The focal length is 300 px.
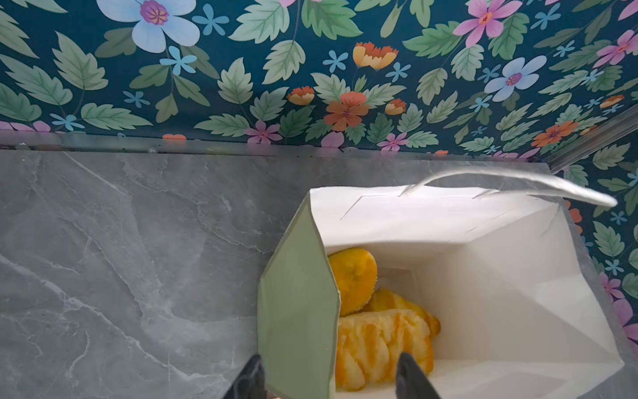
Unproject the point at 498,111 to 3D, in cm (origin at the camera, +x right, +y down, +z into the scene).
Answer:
(33.4, -15.2, 53.4)

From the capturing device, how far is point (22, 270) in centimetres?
34.3

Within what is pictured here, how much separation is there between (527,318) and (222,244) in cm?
35.6

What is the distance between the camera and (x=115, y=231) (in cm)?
38.4

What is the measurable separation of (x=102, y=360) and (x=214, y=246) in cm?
16.0

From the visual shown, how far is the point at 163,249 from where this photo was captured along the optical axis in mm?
390

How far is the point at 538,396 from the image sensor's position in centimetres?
17.5

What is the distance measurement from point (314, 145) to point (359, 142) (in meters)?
0.085

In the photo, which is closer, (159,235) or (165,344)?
(165,344)

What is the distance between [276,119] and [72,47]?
243mm

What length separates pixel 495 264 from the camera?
28.1cm

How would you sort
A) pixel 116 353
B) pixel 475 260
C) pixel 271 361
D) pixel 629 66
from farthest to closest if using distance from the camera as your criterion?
pixel 629 66 > pixel 116 353 > pixel 475 260 > pixel 271 361

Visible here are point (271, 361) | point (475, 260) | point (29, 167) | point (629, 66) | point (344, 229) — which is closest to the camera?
point (344, 229)

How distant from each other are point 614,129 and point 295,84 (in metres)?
0.692

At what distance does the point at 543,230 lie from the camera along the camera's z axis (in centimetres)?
23.7

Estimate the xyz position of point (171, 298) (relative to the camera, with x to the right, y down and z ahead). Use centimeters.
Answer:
(-17.9, 11.4, 37.2)

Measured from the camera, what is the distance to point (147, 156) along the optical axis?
431 millimetres

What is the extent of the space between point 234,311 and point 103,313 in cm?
14.2

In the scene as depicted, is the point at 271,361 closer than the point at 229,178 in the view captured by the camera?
Yes

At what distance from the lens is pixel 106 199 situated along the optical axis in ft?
1.296

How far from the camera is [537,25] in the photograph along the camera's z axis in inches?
14.97

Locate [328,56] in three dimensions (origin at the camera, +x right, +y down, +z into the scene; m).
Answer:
(0.012, -0.172, 0.383)

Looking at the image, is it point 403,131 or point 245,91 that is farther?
point 403,131
